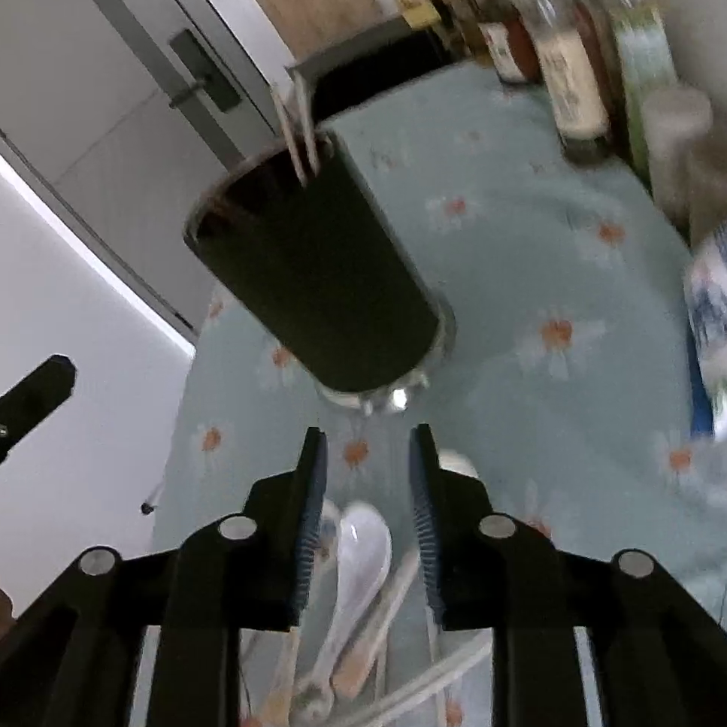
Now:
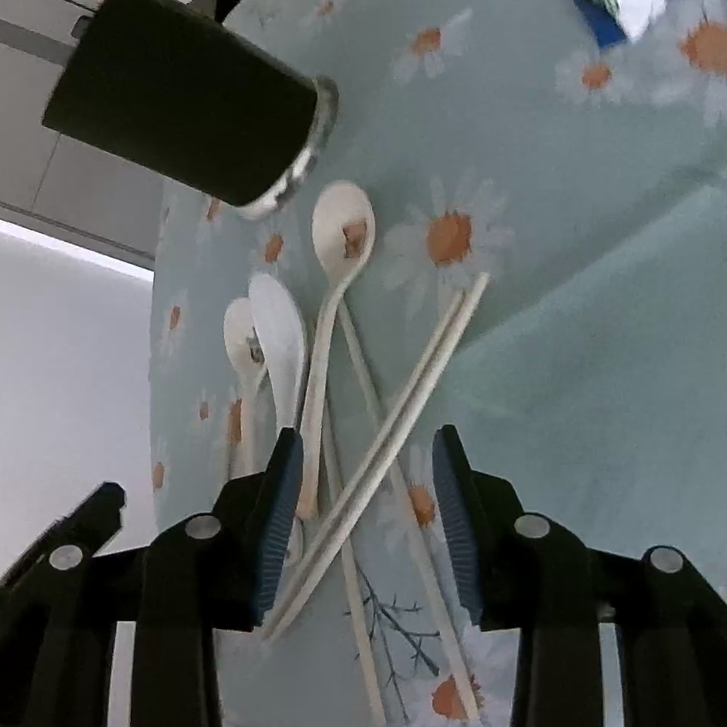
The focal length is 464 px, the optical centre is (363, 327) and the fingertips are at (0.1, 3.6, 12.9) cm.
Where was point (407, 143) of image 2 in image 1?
[516, 434]
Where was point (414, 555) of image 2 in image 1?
out of view
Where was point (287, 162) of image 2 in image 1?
[394, 376]
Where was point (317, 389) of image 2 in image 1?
[389, 616]
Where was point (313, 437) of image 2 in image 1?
[371, 647]
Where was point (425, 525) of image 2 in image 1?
out of view
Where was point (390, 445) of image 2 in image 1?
[442, 677]
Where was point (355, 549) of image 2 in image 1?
out of view
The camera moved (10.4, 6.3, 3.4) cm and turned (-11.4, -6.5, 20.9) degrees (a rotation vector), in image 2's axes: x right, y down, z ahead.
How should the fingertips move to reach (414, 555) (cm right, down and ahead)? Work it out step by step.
In image 1: out of view, so can't triangulate
Depth by eye ≈ 15.3 cm
Right of the camera ≈ 1.8 cm
Down from the camera ≈ 8.3 cm
Offset = (right, down, depth) − fingertips = (1.8, 8.3, 15.3) − (0.1, 3.6, 12.9) = (1.7, 4.7, 2.4) cm
Between the fingers? no
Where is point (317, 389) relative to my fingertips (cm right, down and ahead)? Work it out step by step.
In image 1: (389, 616)
Lens distortion: too large to triangulate
Depth by eye ≈ 19.8 cm
Right of the camera = (x − centre x) × depth ÷ focal length = (317 − 363) × 19.8 ÷ 464 = -2.0 cm
Down from the camera = (y − centre y) × depth ÷ focal length = (389 − 327) × 19.8 ÷ 464 = 2.6 cm
Offset = (right, down, depth) − fingertips = (-2.0, 2.6, 19.8) − (0.1, 3.6, 12.9) = (-2.1, -1.0, 6.9) cm
Between the fingers? no
